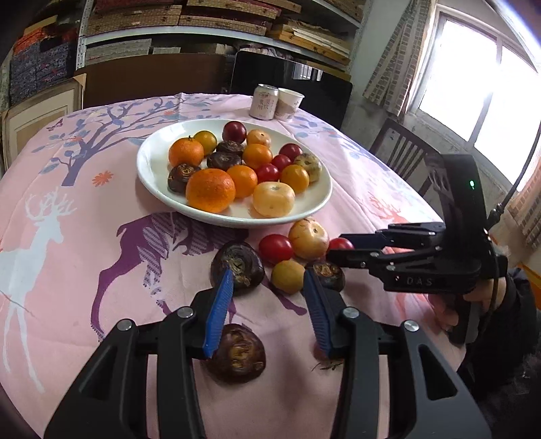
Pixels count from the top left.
Prompt: Tell me the distance from the viewpoint to pixel x=221, y=221. Tell me briefly.
Response: From the lens, pixel x=221, y=221 is about 16.7cm away.

Prompt: camera to pixel x=151, y=136 distance pls
Tell me briefly.
Response: Pixel x=151, y=136 appears at a camera distance of 23.5cm.

Prompt: what's the real distance pixel x=221, y=221 to pixel x=153, y=87
Tell me briefly.
Response: From pixel x=221, y=221 to pixel x=153, y=87 it is 116.1cm.

Prompt: What's the camera's distance to pixel x=382, y=122? Tell me briefly.
Response: Pixel x=382, y=122 sits 129.9cm from the camera.

Prompt: Could you estimate how far pixel x=244, y=110 is from the camera? Tell me briefly.
Response: From where the picture was taken, pixel x=244, y=110 is about 51.7cm away.

Prompt: camera to pixel x=251, y=232 distance pls
Tell me briefly.
Response: The z-distance from the camera to pixel x=251, y=232 is 21.2cm.

